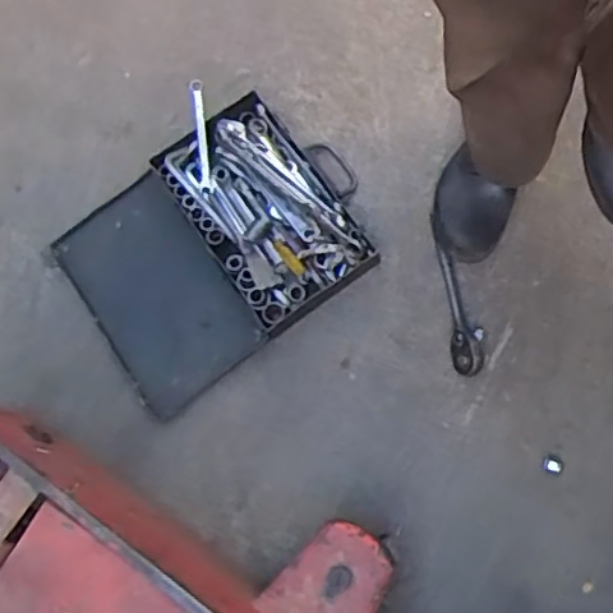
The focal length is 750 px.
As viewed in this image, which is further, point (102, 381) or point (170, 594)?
point (102, 381)

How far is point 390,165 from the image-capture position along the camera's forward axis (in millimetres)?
1156

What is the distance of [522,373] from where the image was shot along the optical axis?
105.4 cm

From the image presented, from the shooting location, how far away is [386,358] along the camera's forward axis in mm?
1100

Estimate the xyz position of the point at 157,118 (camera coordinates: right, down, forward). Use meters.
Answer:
(-0.244, -0.316, 1.254)

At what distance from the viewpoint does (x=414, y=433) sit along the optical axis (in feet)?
3.50

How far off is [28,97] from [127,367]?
0.52 m

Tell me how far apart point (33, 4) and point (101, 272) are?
1.779 ft

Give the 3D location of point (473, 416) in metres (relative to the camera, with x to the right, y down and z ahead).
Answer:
(0.239, 0.155, 1.054)

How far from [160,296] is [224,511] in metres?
0.33

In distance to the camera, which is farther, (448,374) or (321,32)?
(321,32)

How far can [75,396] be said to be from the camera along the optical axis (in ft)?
3.70

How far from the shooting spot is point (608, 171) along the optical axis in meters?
0.85

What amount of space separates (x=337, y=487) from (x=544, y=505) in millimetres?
285

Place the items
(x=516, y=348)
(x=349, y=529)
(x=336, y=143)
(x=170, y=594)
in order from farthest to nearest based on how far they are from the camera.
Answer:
(x=336, y=143), (x=516, y=348), (x=349, y=529), (x=170, y=594)

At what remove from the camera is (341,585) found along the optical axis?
908 millimetres

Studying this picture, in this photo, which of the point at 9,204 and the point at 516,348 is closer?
the point at 516,348

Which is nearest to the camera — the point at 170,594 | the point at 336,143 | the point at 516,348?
the point at 170,594

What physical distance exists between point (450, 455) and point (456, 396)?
0.08 meters

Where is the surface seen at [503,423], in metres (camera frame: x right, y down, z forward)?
(0.280, 0.163, 1.044)

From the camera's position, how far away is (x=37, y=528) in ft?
2.88

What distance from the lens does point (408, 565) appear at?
3.337 feet

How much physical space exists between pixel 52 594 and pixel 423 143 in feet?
2.57
